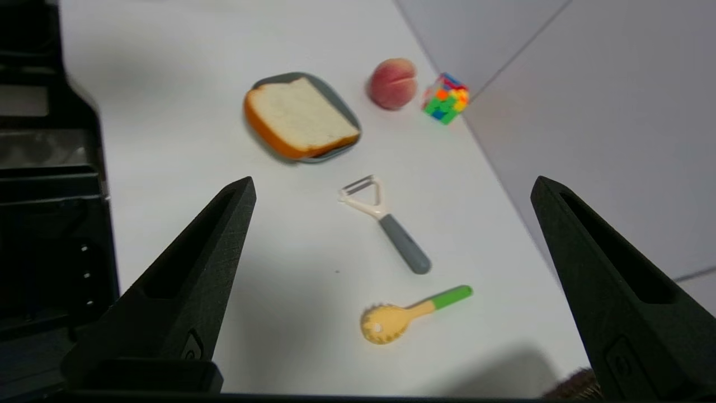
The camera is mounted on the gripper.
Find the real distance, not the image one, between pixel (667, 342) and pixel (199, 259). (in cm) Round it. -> around 10 centimeters
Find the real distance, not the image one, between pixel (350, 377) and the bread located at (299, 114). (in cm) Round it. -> around 30 centimeters
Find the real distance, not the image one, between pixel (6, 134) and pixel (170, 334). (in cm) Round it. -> around 41 centimeters
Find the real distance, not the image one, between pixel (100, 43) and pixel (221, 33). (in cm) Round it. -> around 16 centimeters
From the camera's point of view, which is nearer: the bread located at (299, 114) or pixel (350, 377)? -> pixel (350, 377)
